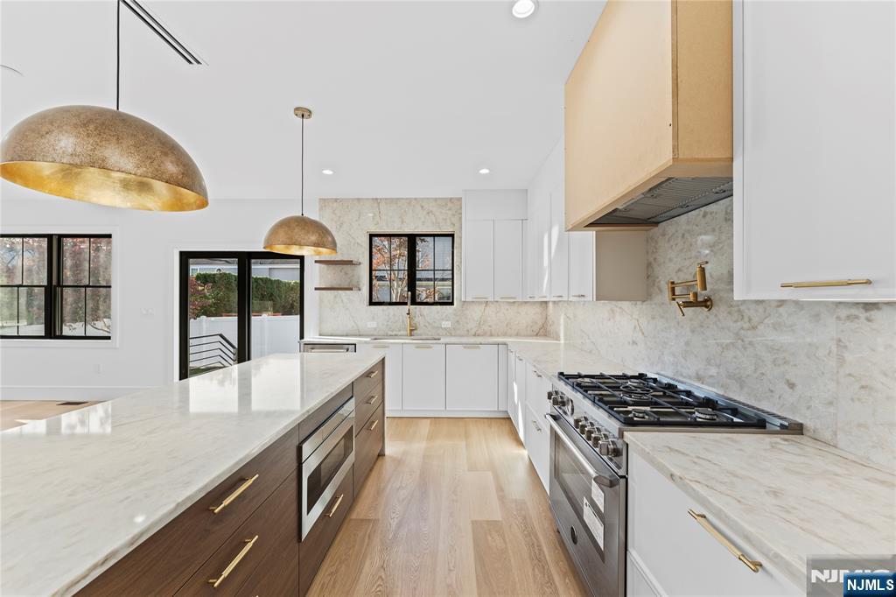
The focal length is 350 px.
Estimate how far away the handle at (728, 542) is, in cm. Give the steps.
Edge pixels: (689, 509), (760, 570)
Actual size ≈ 20.8 cm
Size in pixels = √((760 - 689)² + (570 - 509)²) = 94 px
Distance from the camera = focal length × actual size / size in pixels = 350 × 20.8 / 94 = 77.4 cm
